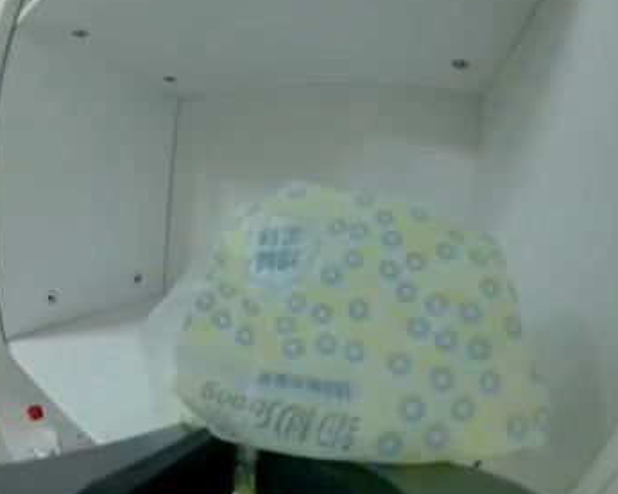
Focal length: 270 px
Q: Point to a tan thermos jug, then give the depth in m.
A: Not found.
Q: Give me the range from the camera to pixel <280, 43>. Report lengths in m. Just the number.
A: 0.221
